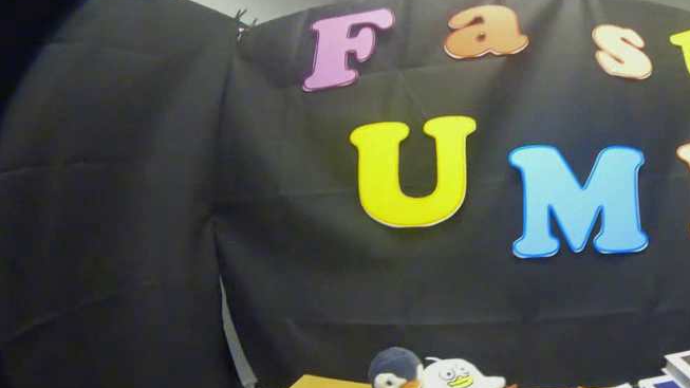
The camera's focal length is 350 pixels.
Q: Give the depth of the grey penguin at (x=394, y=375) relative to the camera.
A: about 48.1 centimetres
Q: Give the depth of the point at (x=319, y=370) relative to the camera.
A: about 91.2 centimetres
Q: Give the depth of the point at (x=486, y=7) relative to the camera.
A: about 83.9 centimetres
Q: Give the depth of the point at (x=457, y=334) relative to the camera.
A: about 75.6 centimetres
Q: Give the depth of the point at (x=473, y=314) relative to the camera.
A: about 74.5 centimetres
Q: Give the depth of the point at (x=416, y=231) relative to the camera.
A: about 82.8 centimetres
